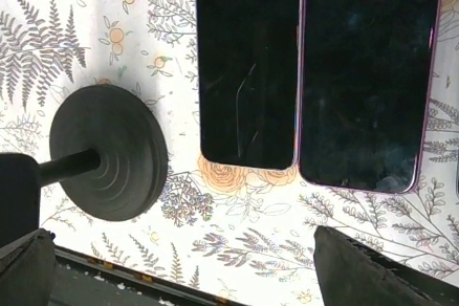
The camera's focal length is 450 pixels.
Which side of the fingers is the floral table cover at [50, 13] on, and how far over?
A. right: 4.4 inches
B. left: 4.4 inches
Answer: B.
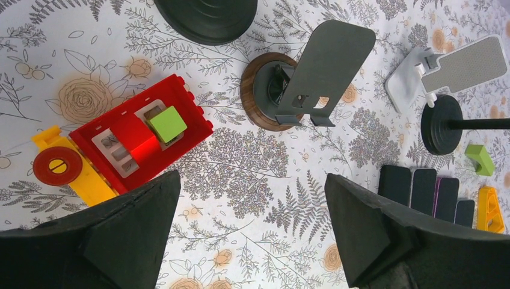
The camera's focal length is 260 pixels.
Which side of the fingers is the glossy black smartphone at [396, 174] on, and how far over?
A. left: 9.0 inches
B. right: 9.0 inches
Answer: B.
